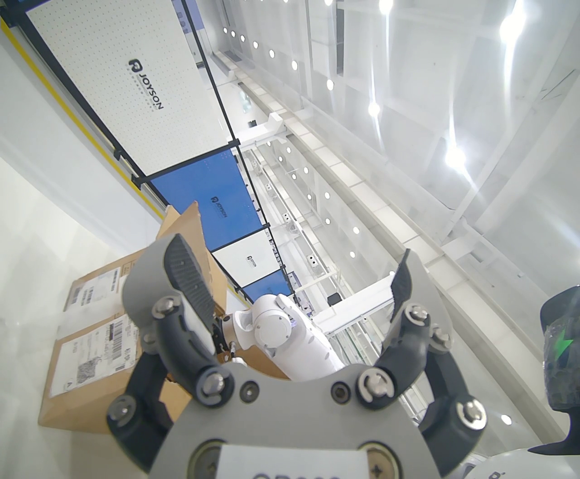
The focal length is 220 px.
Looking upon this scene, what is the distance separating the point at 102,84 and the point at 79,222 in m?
1.187

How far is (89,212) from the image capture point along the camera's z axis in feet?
4.774

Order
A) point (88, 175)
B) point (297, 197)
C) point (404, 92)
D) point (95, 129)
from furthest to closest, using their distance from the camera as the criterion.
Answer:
point (297, 197) → point (404, 92) → point (95, 129) → point (88, 175)

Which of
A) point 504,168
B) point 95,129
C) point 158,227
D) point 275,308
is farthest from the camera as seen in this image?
point 504,168

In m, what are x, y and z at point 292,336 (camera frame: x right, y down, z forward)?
(-0.006, 0.186, 0.412)

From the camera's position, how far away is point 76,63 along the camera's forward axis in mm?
1454

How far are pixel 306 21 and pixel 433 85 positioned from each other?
3863mm

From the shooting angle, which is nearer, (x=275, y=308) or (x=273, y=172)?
(x=275, y=308)

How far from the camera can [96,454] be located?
0.270m

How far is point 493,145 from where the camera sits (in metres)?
3.328

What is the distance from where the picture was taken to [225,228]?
331.8 centimetres

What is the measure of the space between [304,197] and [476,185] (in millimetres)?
5363

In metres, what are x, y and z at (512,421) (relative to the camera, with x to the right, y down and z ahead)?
(4.380, 3.672, 3.736)

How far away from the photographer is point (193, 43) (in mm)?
1713

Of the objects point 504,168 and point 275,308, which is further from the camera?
point 504,168

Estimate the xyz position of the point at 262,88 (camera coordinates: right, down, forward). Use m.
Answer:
(-1.307, -5.956, 8.313)

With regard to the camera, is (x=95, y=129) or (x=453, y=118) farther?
(x=453, y=118)

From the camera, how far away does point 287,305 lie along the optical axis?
1.444ft

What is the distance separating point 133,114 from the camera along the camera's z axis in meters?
1.847

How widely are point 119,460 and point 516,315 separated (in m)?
5.881

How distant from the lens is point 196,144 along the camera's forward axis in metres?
2.272

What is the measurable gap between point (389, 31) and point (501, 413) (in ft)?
26.068

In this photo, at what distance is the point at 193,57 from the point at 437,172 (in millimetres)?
4614
